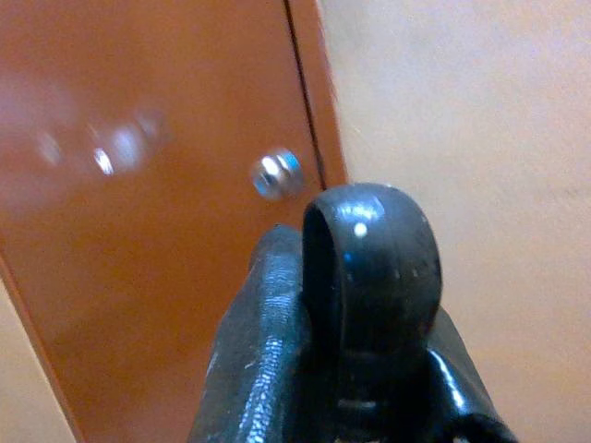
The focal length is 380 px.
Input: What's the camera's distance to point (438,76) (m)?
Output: 0.40 metres
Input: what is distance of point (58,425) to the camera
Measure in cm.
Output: 92 centimetres
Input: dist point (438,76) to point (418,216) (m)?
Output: 0.39 metres
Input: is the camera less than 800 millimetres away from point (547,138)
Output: Yes
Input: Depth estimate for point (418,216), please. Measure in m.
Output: 0.06 metres
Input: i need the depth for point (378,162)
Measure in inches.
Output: 18 inches
